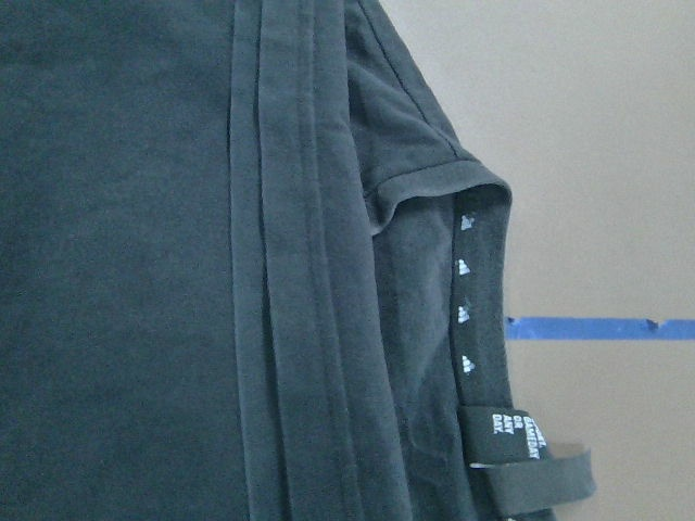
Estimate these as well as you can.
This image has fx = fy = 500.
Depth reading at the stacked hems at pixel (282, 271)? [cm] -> 18.5
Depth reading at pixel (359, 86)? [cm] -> 22.0
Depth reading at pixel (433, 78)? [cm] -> 24.7
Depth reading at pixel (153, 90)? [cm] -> 18.8
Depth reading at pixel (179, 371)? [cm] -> 16.7
